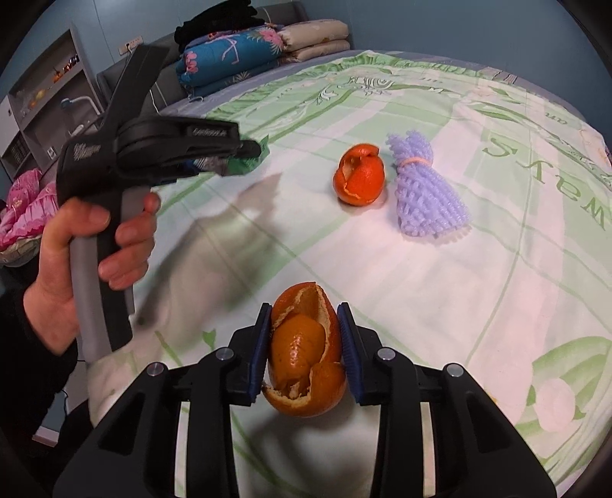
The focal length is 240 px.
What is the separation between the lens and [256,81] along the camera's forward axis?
91.1 centimetres

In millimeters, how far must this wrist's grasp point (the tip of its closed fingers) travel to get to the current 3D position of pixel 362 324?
38

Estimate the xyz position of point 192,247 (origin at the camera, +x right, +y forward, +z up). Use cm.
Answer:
(-11.7, 22.5, 0.2)

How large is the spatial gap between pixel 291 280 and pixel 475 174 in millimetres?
226

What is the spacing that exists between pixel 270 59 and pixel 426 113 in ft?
4.225

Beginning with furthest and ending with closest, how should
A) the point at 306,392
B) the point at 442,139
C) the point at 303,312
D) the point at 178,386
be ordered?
the point at 442,139 → the point at 303,312 → the point at 306,392 → the point at 178,386

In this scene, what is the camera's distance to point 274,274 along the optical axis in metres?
0.180

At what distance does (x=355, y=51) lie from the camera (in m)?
1.244

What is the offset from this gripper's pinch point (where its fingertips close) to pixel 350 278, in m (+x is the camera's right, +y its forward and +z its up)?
(0.030, 0.035, 0.016)

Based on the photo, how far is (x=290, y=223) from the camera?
0.701 feet

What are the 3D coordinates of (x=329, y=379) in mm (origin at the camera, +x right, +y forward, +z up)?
(10, 85, -53)

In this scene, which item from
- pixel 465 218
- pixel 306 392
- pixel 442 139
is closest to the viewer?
pixel 306 392

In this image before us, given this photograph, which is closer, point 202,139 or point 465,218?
point 202,139

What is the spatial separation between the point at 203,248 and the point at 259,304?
9.7 cm

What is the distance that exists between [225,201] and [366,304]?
204 millimetres

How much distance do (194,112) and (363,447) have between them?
3.732 ft

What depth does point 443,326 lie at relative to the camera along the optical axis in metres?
0.124

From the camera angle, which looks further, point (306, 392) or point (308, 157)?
point (308, 157)

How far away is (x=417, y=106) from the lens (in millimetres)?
327

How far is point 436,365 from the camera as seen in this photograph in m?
0.110

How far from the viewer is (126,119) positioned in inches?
3.63

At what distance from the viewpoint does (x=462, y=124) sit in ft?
0.861

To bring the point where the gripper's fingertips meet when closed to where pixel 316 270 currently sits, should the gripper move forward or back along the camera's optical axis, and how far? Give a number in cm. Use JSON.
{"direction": "forward", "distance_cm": 4.6}

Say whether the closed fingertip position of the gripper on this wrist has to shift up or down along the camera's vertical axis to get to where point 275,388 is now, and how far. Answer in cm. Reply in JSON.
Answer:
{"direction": "down", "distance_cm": 2.2}

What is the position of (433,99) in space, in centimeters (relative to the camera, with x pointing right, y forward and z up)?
(24.5, 33.4, 28.7)

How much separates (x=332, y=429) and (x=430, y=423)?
2.15 inches
